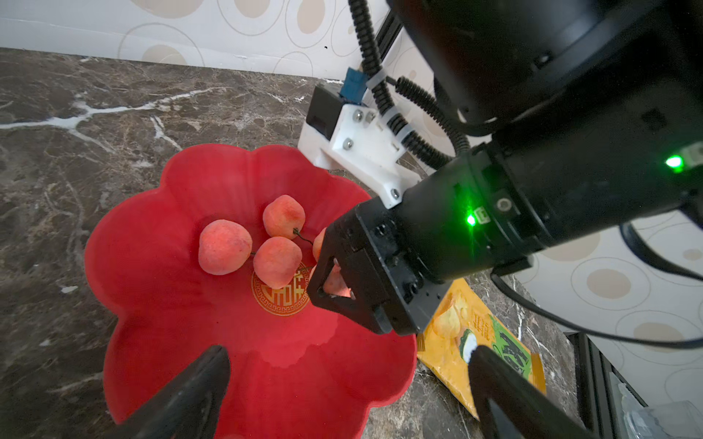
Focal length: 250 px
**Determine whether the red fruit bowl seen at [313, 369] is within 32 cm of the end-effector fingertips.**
yep

